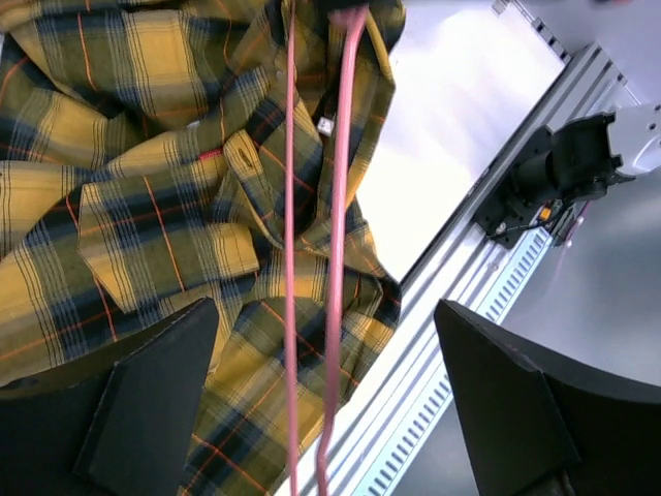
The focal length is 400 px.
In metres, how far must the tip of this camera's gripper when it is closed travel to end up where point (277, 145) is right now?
0.26

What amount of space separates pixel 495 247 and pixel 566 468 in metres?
0.51

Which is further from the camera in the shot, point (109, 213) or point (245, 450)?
point (245, 450)

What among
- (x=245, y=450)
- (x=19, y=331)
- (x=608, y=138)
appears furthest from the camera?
(x=608, y=138)

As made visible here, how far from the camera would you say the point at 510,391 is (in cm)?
8.4

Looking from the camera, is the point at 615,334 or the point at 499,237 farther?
the point at 615,334

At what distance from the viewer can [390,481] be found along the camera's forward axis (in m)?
0.45

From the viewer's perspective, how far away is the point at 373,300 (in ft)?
1.42

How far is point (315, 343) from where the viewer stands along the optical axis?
0.43 metres

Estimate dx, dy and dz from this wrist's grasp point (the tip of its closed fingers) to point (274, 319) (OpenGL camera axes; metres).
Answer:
(-0.059, -0.052, -0.274)

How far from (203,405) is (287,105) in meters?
0.28

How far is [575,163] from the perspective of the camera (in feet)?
1.48

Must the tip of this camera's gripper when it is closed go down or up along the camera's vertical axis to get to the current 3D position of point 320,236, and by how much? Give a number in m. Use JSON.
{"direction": "up", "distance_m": 0.035}

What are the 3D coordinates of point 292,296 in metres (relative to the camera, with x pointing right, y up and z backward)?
(-0.042, -0.047, -0.431)

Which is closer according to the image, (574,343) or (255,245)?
(255,245)

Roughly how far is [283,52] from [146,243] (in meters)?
0.21

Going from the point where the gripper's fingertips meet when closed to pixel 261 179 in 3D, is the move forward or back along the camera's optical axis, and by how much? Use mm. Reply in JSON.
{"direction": "forward", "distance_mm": 226}

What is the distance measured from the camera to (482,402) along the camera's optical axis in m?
0.10

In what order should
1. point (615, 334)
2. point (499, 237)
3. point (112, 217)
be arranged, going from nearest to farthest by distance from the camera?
point (112, 217) → point (499, 237) → point (615, 334)

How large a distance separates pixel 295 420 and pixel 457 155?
38.9cm

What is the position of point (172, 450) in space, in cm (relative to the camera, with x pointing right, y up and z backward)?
(-4.0, -5.0, -10.1)

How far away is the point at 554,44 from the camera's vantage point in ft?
2.15

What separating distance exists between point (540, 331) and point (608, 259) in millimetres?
176

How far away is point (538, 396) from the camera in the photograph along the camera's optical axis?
72 mm

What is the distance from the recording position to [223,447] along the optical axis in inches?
14.97

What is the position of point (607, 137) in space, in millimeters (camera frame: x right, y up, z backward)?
(294, 121, -424)

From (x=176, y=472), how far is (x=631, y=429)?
101 mm
